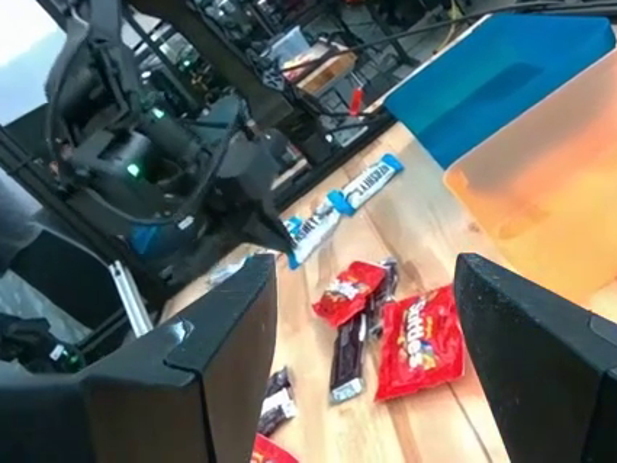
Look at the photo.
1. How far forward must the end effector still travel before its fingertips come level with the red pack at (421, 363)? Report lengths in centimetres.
15.6 centimetres.
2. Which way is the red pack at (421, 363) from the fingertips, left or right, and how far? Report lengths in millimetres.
Right by 46 millimetres.
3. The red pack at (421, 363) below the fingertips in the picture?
Yes.
